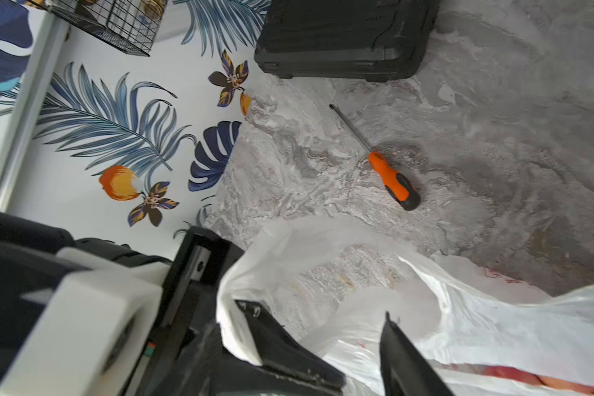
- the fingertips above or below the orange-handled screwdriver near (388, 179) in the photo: below
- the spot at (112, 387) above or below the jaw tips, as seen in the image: below
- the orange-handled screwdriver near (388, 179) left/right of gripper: right
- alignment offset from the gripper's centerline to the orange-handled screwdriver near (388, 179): right: 13 centimetres and down: 10 centimetres
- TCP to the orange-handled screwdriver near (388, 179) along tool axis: 31 centimetres
